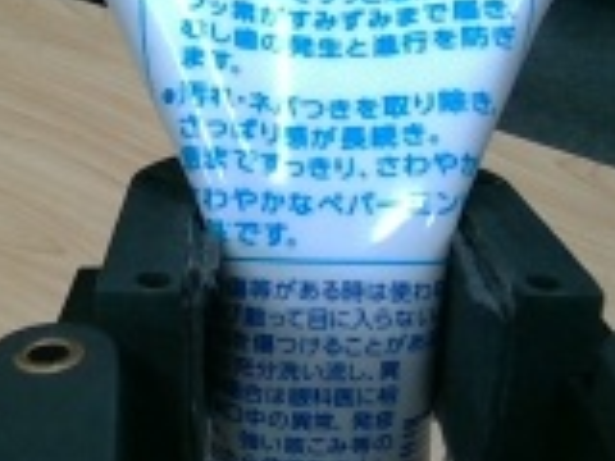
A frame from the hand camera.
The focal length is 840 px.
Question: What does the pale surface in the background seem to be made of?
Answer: Wood or wood-look material

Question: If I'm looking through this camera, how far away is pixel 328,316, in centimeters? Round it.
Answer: About 8 centimetres from the camera.

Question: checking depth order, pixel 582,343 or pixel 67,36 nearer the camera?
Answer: The nearer one is pixel 582,343.

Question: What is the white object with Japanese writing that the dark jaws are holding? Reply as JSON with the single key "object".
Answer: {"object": "toothpaste tube"}

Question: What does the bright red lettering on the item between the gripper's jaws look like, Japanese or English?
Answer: The lettering is blue rather than red, and it is Japanese.

